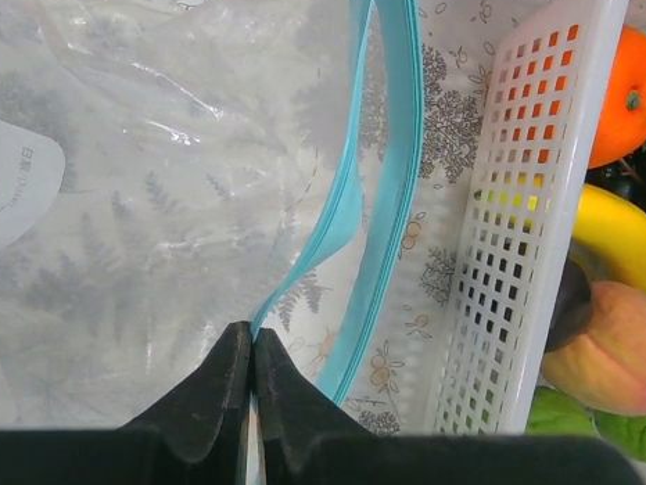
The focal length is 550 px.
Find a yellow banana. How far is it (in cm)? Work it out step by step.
Position in the image: (614, 226)
Edges: (610, 272), (640, 211)
Apparent size = √((640 - 610)² + (272 - 211)²) = 68 px
Real size ≈ 3.9 cm
Depth = focal length · real size / apparent size = 550 · 3.9 / 68 = 31.5 cm
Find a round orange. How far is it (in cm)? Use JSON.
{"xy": [635, 101], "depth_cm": 26.4}
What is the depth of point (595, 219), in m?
0.299
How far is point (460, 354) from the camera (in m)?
0.296
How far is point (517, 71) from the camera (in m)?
0.269
